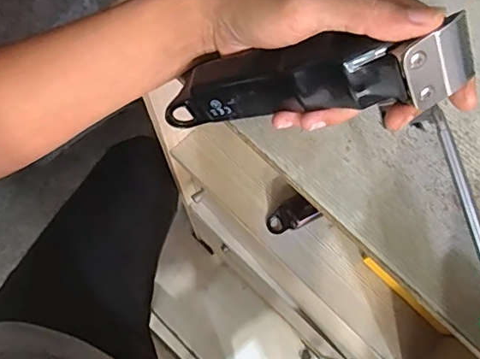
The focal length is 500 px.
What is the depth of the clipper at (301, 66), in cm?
29.1
